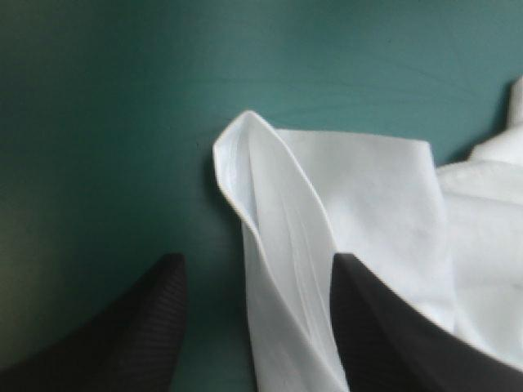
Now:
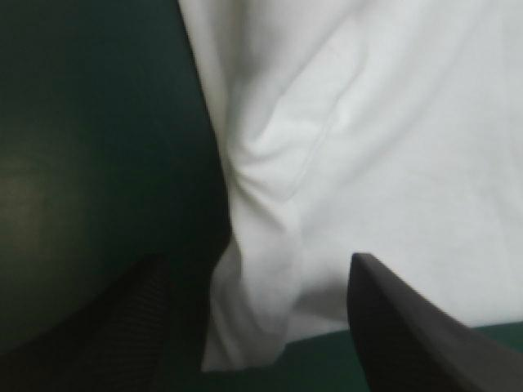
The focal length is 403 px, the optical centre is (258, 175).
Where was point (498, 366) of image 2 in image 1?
on the gripper
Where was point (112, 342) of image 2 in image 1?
on the gripper
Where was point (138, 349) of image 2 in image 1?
on the gripper
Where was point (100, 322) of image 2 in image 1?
on the gripper
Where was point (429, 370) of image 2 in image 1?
on the gripper
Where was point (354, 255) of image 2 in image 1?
on the gripper
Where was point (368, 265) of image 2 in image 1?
on the gripper
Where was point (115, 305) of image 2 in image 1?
on the gripper
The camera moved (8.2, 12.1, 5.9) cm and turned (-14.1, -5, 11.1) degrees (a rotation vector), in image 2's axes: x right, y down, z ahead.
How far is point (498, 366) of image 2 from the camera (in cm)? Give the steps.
In image 1: it moves with the camera, so can't triangulate
Depth ≈ 6.5 cm
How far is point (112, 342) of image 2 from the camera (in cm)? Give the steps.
In image 1: it moves with the camera, so can't triangulate
Depth ≈ 7.8 cm
